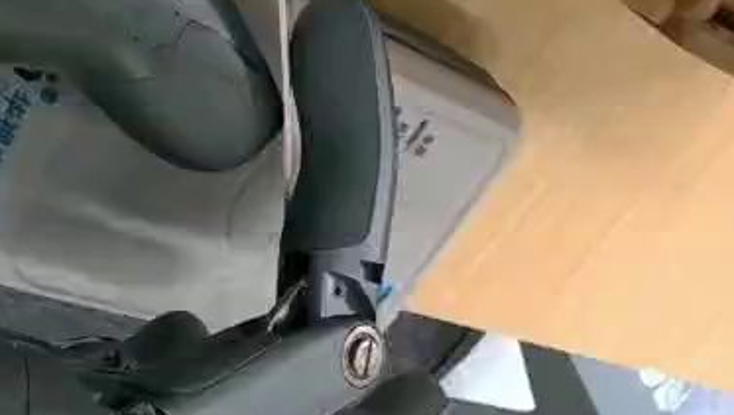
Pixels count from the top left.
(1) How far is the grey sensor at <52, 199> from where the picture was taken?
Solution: 178 millimeters
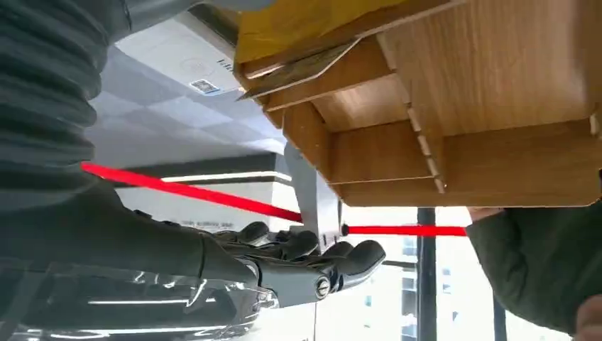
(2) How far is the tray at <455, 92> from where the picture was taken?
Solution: 227 millimeters
